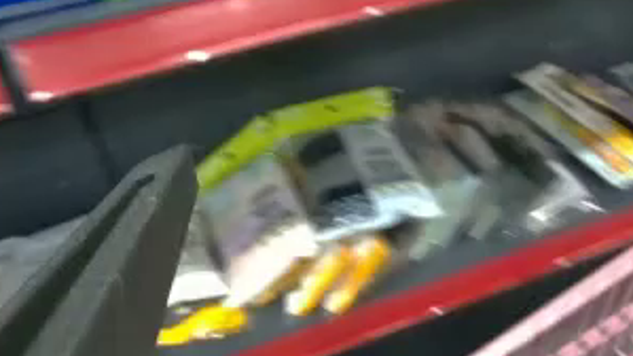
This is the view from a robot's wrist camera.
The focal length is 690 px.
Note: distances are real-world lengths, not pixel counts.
How far do you reckon point 155,204 is from point 545,225?
Answer:
about 0.804 metres
Which of these two is further from the camera: point 261,274, point 155,204?
Answer:
point 261,274
Can you tell how far point 369,312 is from the camera?
Answer:
about 0.811 metres
Does point 104,350 appear closer to the camera than point 545,225 in this picture? Yes or no?
Answer:
yes
How much depth separates point 45,340 from point 282,123?
Answer:
about 0.815 metres
